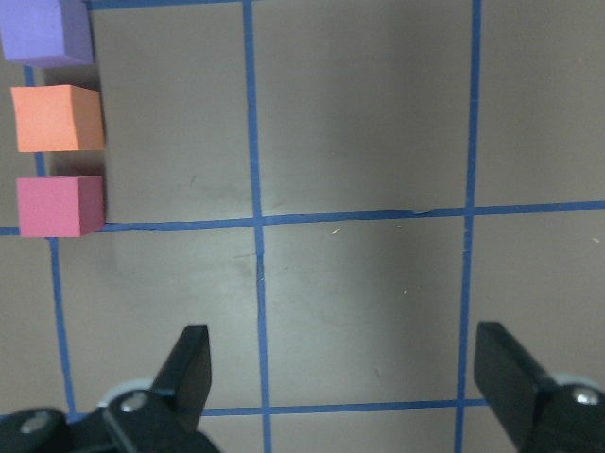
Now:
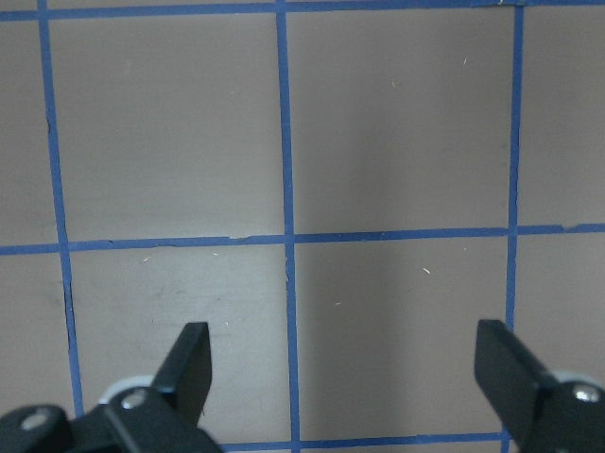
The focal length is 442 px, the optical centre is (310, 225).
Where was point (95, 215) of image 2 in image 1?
[289, 191]
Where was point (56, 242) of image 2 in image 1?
[251, 216]
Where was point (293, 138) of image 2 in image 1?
[479, 117]
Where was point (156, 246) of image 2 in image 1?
[344, 220]
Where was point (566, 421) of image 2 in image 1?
on the gripper
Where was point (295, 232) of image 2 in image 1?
[475, 205]
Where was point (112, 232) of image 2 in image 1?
[303, 207]
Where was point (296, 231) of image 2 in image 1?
[476, 204]
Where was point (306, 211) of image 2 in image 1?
[487, 187]
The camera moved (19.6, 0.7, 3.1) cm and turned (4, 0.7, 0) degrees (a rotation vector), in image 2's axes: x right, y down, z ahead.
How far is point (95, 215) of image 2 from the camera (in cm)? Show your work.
Same point in image 1: (289, 191)
Lens distortion: small
With the camera's turn undone = (289, 191) rotated by (-4, -0.7, 0) degrees = (284, 222)
Parallax in x = 284 - 95 = 189 px
Pixels from centre = 284 - 310 = -26 px
Depth = (focal length * move right - pixels from centre * move ahead) / parallax = (442 * 19.6 - (-26) * 3.1) / 189 = (8663.2 - (-80.6)) / 189 = 8743.8 / 189 = 46.3 cm
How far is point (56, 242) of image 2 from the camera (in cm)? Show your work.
Same point in image 1: (251, 216)
Lens distortion: small
With the camera's turn undone = (251, 216) rotated by (-4, -0.7, 0) degrees = (245, 247)
Parallax in x = 245 - 56 = 189 px
Pixels from centre = 245 - 310 = -65 px
Depth = (focal length * move right - pixels from centre * move ahead) / parallax = (442 * 19.6 - (-65) * 3.1) / 189 = (8663.2 - (-201.5)) / 189 = 8864.7 / 189 = 46.9 cm
